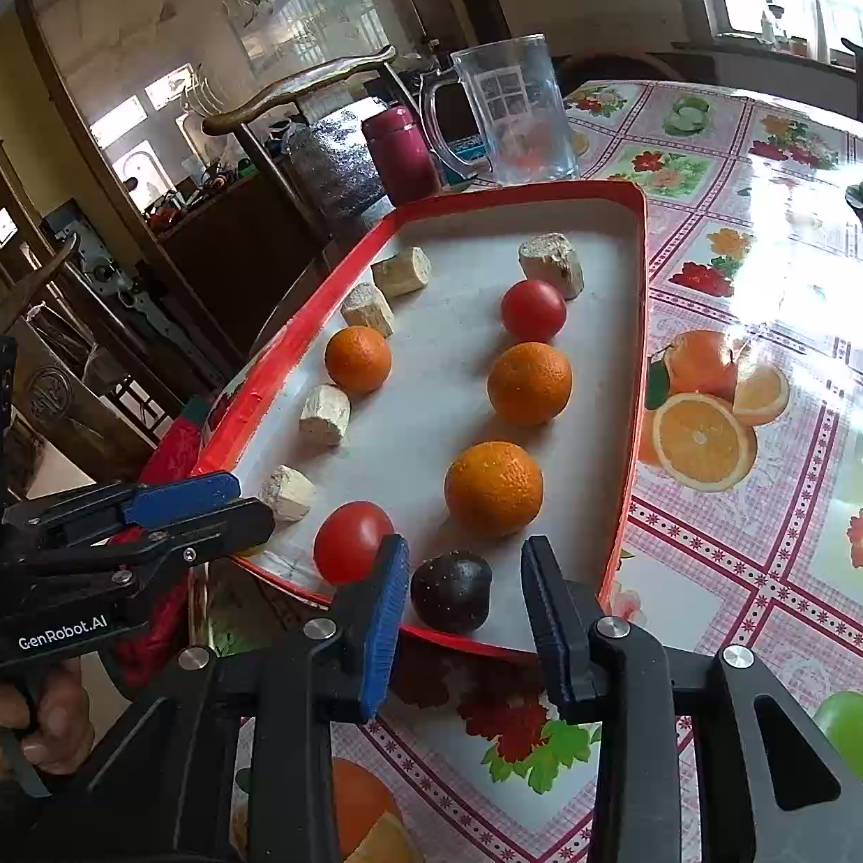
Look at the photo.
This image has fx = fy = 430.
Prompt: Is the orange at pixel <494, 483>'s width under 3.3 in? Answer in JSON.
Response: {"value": true}

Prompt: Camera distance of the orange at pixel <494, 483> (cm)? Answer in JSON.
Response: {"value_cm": 14.1}

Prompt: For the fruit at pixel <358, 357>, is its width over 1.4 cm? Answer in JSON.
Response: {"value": true}

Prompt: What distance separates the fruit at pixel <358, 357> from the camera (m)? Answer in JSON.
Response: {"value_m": 0.211}

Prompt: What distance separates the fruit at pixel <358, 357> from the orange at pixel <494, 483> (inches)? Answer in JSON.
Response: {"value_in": 4.3}

